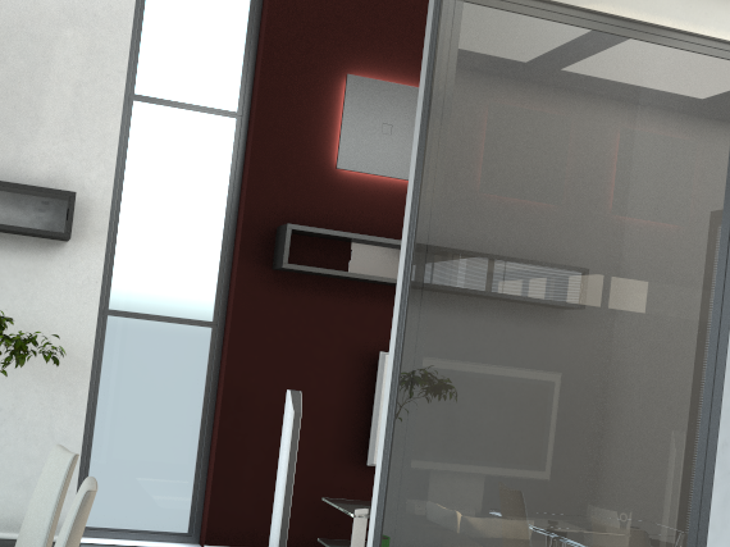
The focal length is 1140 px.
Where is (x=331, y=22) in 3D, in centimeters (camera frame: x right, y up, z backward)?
(-24, 178, -816)

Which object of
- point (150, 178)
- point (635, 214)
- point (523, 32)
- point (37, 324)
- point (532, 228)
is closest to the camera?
point (635, 214)

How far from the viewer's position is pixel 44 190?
7.21 metres

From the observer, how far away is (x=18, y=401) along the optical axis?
7.40 m

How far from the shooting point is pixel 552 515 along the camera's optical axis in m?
2.53

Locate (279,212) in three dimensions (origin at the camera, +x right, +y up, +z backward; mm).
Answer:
(-598, 429, -7989)

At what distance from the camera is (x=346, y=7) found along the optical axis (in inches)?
323

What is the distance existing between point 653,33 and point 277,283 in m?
5.71

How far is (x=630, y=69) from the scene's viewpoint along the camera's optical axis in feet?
8.13

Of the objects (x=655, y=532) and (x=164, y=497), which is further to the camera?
(x=164, y=497)

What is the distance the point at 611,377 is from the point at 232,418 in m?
5.69

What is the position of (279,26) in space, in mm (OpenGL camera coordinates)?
(-596, 1725, -8037)

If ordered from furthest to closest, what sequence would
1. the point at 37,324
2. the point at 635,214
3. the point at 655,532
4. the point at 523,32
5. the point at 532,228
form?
the point at 37,324
the point at 523,32
the point at 532,228
the point at 635,214
the point at 655,532

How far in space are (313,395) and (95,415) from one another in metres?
1.51

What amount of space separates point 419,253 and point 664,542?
1.62 metres

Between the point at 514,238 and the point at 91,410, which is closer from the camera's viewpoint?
the point at 514,238

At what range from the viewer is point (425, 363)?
3.40 metres

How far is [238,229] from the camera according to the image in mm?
7992

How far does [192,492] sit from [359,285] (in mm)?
1885

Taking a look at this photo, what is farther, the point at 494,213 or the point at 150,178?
the point at 150,178

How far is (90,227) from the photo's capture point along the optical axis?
24.9ft

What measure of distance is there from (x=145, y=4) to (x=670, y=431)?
6564 mm

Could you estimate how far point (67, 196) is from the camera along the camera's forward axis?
725cm
